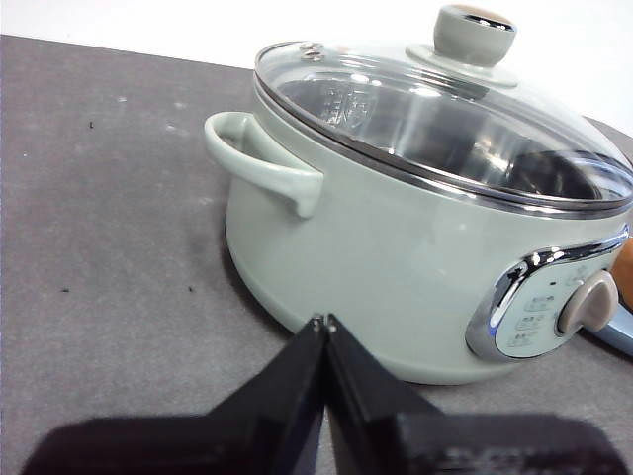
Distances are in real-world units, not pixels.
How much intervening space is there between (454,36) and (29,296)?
296 mm

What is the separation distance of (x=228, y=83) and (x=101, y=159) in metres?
0.296

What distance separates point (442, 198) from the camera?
0.203 metres

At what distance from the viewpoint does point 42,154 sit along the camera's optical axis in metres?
0.397

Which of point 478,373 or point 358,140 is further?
point 478,373

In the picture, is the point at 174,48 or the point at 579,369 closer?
the point at 579,369

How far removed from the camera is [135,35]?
679mm

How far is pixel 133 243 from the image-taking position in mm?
330

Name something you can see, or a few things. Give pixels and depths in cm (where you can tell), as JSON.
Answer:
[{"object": "steamer", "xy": [396, 266], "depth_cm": 22.2}, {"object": "dark grey counter", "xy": [109, 247], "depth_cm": 32.1}, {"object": "lid", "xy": [445, 110]}]

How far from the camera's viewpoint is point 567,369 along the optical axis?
328 millimetres

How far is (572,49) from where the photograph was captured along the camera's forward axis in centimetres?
91.5

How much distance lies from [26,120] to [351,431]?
489mm

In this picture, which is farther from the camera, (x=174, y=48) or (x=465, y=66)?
(x=174, y=48)

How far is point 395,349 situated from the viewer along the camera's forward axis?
0.243 m

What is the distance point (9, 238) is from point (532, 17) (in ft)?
2.978

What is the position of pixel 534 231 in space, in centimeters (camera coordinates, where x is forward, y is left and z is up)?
(21.3, -9.9, 0.3)

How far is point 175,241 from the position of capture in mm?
343

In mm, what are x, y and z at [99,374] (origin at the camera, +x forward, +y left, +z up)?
(241, 120, -73)
